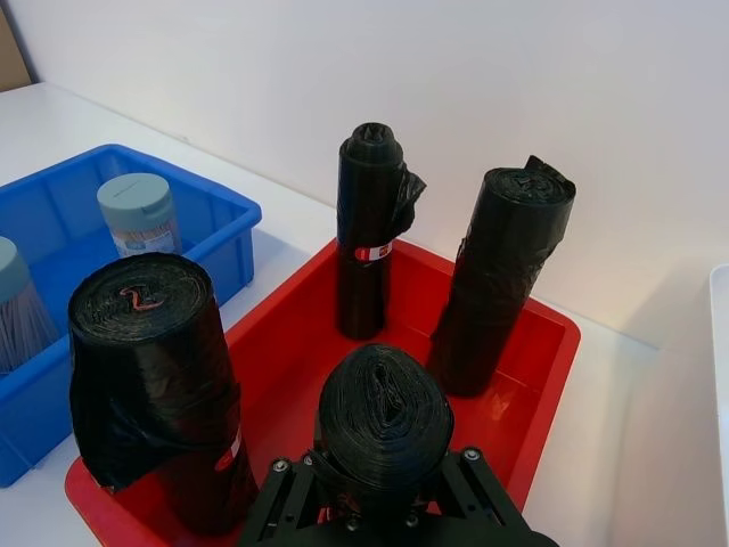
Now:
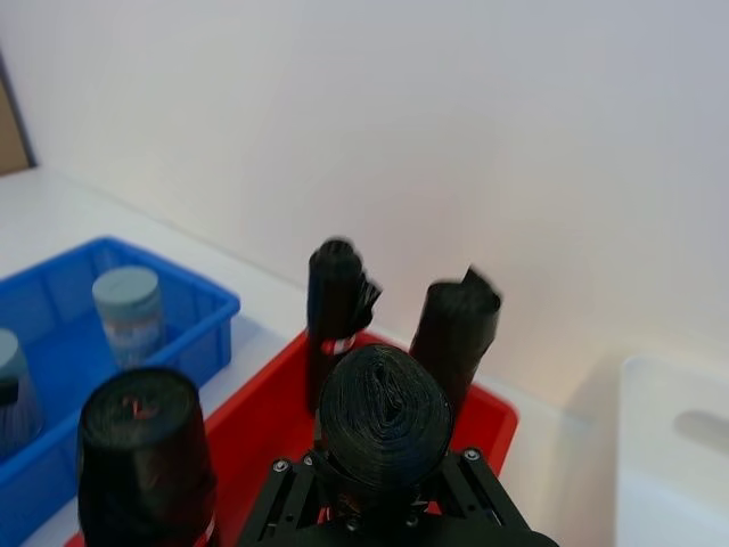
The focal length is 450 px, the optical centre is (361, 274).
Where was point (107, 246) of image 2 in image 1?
[113, 154]
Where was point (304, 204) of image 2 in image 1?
[329, 104]
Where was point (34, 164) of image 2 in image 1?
[36, 81]
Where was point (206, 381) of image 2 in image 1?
[228, 299]
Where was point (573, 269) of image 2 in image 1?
[649, 165]
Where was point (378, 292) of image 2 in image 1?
[422, 185]
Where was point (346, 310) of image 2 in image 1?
[384, 209]
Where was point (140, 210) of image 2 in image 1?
[150, 124]
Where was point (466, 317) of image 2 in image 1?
[533, 207]
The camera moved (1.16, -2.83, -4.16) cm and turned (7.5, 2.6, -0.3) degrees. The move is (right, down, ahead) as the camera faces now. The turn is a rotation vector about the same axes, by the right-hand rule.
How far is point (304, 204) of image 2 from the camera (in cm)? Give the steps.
Match in image 1: (329, 104)
Lens distortion: small
With the camera's turn undone = (329, 104) rotated by (-7.5, -2.6, 0.3) degrees = (311, 168)
Parallax in y = 168 - 204 = -36 px
Pixels from centre = 168 - 274 = -106 px
Depth = (focal length * move down - pixels from centre * move ahead) / parallax = (450 * (-2.83) - (-106) * (-4.16)) / (-36) = (-1273.5 - 440.96) / (-36) = -1714.46 / (-36) = 47.6 cm
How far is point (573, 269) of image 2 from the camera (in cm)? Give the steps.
Match in image 1: (649, 165)
Lens distortion: small
With the camera's turn undone = (649, 165) rotated by (-7.5, -2.6, 0.3) degrees = (616, 229)
Parallax in x = 616 - 573 = 43 px
Pixels from centre = 616 - 361 = 255 px
Depth = (focal length * move right - pixels from centre * move ahead) / parallax = (450 * 1.16 - 255 * (-4.16)) / 43 = (522 - (-1060.8)) / 43 = 1582.8 / 43 = 36.8 cm
